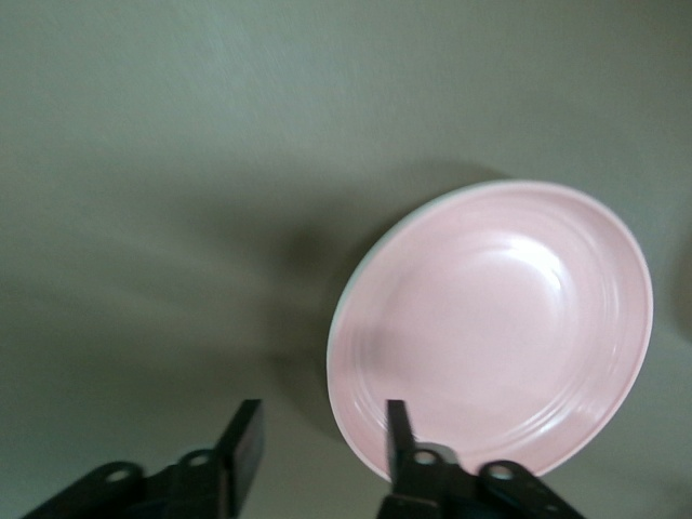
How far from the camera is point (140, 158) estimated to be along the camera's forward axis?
21.0 cm

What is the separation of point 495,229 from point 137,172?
0.196m

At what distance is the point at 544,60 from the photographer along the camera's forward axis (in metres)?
0.227

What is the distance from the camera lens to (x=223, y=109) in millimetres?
210

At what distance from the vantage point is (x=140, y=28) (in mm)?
194

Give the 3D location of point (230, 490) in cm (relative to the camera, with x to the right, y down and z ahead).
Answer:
(-3.4, 6.6, 12.1)

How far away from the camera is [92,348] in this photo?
23.3 cm

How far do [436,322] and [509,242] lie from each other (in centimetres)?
6.4

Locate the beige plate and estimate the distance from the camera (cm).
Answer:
(333,330), 23.2 cm

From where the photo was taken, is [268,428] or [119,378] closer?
[119,378]

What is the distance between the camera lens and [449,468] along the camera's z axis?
0.381 ft

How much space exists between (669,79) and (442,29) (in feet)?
0.460

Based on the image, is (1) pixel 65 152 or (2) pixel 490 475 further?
(1) pixel 65 152

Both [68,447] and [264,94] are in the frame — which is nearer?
[264,94]

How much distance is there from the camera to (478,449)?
0.942 ft

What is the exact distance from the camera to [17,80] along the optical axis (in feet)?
0.632

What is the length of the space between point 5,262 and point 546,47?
307mm

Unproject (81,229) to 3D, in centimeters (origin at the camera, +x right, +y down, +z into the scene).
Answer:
(-13.9, -1.8, 21.5)
